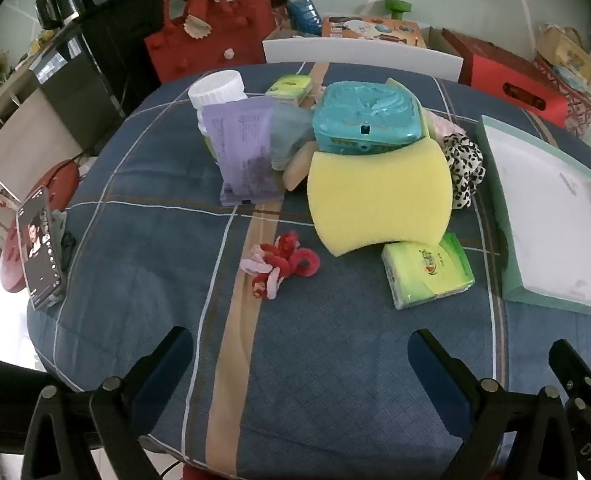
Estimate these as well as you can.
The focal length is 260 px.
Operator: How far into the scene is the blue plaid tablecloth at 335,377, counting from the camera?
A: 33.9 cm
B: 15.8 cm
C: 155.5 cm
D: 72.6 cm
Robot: B
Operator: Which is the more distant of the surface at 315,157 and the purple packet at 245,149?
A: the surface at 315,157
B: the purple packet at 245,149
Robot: B
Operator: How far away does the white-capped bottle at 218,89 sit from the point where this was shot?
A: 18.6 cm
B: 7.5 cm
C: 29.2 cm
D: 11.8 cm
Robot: A
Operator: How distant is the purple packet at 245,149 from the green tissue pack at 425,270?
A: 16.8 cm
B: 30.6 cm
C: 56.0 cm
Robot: A
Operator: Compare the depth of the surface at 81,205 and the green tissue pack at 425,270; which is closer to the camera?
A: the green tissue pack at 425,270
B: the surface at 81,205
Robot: A
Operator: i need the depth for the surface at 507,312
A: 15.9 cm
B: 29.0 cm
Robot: A
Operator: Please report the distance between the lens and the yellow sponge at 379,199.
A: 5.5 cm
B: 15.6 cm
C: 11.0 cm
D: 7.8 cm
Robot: B
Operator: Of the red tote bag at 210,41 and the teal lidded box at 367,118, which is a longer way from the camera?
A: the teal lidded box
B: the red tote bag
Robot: B
